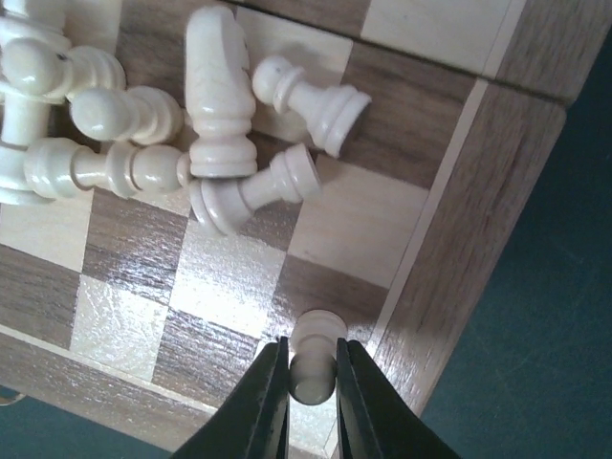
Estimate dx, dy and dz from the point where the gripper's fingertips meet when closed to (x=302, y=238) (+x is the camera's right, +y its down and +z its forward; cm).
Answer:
(-0.3, -3.1, 1.0)

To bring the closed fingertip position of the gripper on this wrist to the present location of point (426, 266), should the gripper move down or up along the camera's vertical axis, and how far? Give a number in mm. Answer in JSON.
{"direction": "up", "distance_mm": 24}

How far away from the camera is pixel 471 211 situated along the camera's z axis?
0.10 meters

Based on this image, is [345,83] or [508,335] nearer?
[345,83]

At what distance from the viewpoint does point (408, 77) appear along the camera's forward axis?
0.301 feet

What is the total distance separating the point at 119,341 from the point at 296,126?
9.0 cm

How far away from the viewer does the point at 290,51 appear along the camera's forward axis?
0.09 meters

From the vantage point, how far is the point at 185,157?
3.74 inches

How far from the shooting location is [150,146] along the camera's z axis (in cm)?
9.6

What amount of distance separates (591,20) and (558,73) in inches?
0.47

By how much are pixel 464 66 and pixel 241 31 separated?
0.05 m

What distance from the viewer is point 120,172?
0.09 meters

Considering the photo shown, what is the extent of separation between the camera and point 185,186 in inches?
3.81

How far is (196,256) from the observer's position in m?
0.11

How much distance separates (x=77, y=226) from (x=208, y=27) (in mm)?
73

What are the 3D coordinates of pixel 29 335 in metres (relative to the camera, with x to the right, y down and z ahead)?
(-0.094, 0.036, 0.128)

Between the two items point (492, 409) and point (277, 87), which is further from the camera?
point (492, 409)

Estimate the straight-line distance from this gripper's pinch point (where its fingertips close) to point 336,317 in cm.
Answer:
1.7

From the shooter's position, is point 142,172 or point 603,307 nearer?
point 142,172

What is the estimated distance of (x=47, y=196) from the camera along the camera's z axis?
3.91 inches

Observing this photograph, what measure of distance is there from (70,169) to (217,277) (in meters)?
0.05

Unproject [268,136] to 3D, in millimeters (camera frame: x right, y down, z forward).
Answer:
(-9, -25, 100)

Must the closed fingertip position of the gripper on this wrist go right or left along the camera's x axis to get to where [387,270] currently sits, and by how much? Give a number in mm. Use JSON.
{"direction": "right", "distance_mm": 21}

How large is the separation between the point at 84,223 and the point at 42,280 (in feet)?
0.09

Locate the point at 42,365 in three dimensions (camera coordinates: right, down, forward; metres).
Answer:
(-0.091, 0.047, 0.130)
